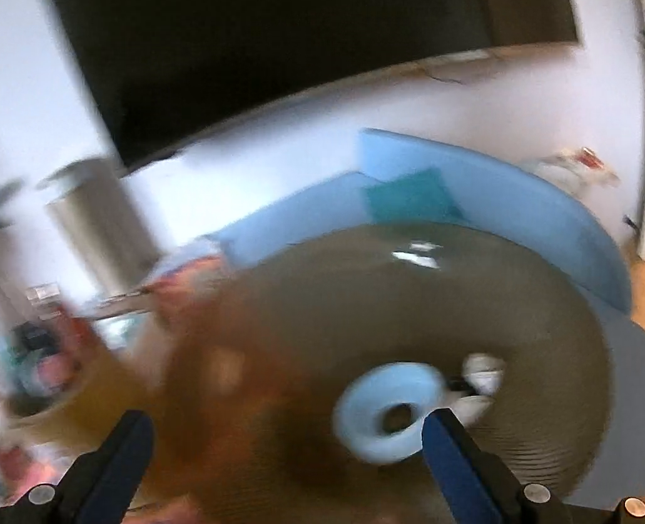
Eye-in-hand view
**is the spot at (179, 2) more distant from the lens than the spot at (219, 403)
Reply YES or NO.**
YES.

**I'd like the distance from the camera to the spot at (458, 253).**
Roughly 29.2 centimetres from the viewpoint.

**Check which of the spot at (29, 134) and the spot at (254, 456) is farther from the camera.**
The more distant is the spot at (29, 134).

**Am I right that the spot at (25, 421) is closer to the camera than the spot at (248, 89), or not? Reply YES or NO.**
YES.

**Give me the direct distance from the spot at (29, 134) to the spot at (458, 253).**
approx 53.3 centimetres

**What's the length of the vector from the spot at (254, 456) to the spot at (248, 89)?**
Around 39.2 centimetres.

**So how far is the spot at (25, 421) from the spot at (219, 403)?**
My estimate is 12.5 centimetres.

